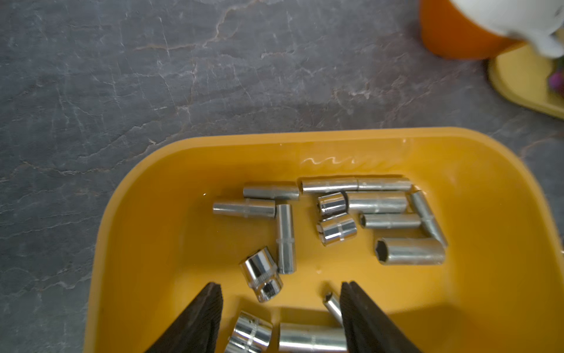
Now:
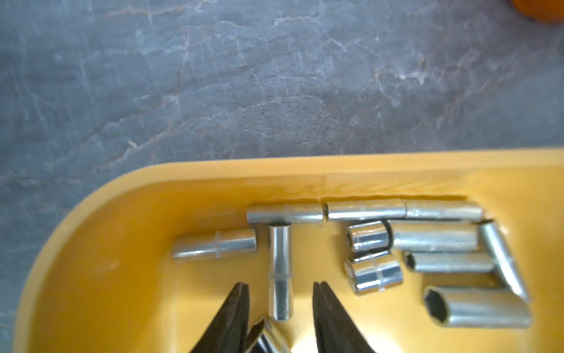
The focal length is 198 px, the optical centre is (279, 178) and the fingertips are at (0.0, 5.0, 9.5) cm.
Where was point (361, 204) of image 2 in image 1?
[326, 180]
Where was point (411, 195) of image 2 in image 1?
[362, 175]
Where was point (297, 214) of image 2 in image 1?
[281, 191]
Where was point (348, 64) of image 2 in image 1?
[315, 85]
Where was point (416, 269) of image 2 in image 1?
[366, 226]
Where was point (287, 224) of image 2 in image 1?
[273, 199]
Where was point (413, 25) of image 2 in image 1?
[359, 59]
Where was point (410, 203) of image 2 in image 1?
[361, 179]
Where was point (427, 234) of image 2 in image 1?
[373, 198]
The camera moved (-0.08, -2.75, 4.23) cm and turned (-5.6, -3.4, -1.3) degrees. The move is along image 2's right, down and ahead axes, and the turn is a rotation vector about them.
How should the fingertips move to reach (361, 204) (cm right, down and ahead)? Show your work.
In image 1: (326, 180)
Lens distortion: small
With the camera's turn undone = (326, 180) rotated by (5.6, 3.4, 1.3) degrees = (339, 162)
Shift in y = 162 − 204 = -42 px
Pixels from centre = 162 − 178 = -16 px
Depth = (focal length × move down − pixels from centre × move ahead) / shift = (198 × (-2.75) − (-16) × 4.23) / (-42) = (-544.5 − (-67.68)) / (-42) = -476.82 / (-42) = 11.4 cm
Right of the camera = (x − centre x) × depth / focal length = (361 − 279) × 11.4 / 198 = 4.7 cm
Down from the camera = (y − centre y) × depth / focal length = (204 − 178) × 11.4 / 198 = 1.5 cm
Offset = (right, down, depth) − fingertips = (4.7, 1.5, 11.4) − (0.0, 5.0, 9.5) = (4.7, -3.5, 1.9) cm
Would closing now pinch that exact spot? no
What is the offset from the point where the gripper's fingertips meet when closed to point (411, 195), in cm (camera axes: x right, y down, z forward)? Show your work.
In image 1: (362, 175)
Lens distortion: small
With the camera's turn undone = (362, 175) rotated by (5.6, 3.4, 1.3) degrees = (377, 157)
Shift in y = 157 − 195 = -38 px
Pixels from centre = 157 − 178 = -21 px
Depth = (focal length × move down − pixels from centre × move ahead) / shift = (198 × (-2.75) − (-21) × 4.23) / (-38) = (-544.5 − (-88.83)) / (-38) = -455.67 / (-38) = 12.0 cm
Right of the camera = (x − centre x) × depth / focal length = (411 − 279) × 12.0 / 198 = 8.0 cm
Down from the camera = (y − centre y) × depth / focal length = (195 − 178) × 12.0 / 198 = 1.0 cm
Offset = (right, down, depth) − fingertips = (8.0, 1.0, 12.0) − (0.0, 5.0, 9.5) = (8.0, -4.0, 2.5) cm
Would closing now pinch that exact spot? no
